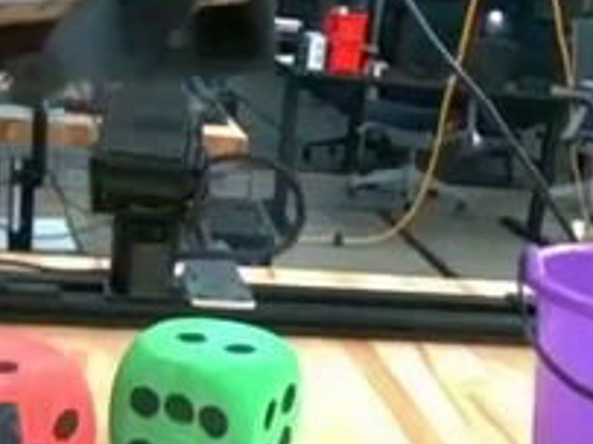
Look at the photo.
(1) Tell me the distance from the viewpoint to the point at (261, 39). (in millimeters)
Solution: Roughly 352 millimeters.
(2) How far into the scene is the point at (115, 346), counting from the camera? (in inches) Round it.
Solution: Roughly 27 inches.
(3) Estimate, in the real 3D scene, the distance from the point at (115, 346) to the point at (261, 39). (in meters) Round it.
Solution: Roughly 0.39 meters.
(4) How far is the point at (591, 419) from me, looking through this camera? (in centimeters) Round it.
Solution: Roughly 47 centimeters.
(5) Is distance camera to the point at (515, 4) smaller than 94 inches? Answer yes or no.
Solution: No.
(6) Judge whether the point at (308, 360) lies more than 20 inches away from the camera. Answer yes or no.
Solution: Yes.
